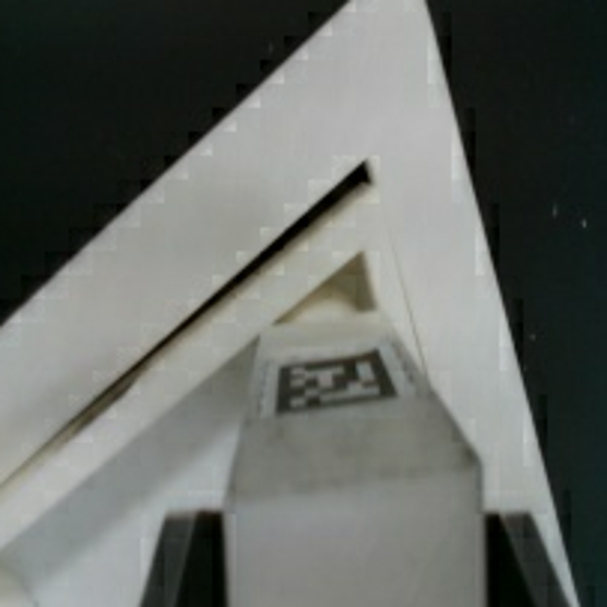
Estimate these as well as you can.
how far is it point (351, 162) to point (470, 485)
a) 6.5 centimeters b) 1.4 centimeters c) 14.1 centimeters d) 3.0 centimeters
a

Tell me the distance from the camera to point (351, 162).
a) 22.5 centimeters b) 43.8 centimeters c) 11.6 centimeters
c

how far point (153, 270) from point (189, 31)
a) 2.2 centimeters b) 1.6 centimeters c) 4.6 centimeters d) 3.2 centimeters
c

Pick the nearer of point (470, 485) and point (485, 473).
a) point (470, 485) b) point (485, 473)
a

If I'm looking through this camera, how far away is point (485, 300)?
a) 5.5 centimeters b) 8.0 centimeters c) 16.8 centimeters d) 11.6 centimeters
d

Let me know the depth of point (189, 31).
a) 30.5 centimeters b) 14.2 centimeters
b

